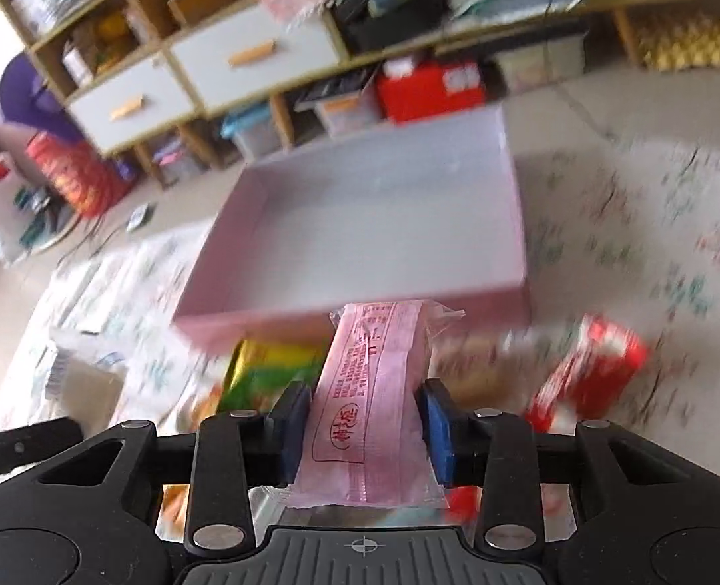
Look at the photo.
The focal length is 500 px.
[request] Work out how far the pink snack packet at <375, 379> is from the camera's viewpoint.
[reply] 4.9 in
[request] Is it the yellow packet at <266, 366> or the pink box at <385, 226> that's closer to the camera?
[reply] the yellow packet
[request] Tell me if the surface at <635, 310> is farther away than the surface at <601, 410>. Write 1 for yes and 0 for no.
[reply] 1
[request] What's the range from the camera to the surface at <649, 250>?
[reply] 11.6 in
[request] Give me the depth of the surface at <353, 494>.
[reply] 4.5 in
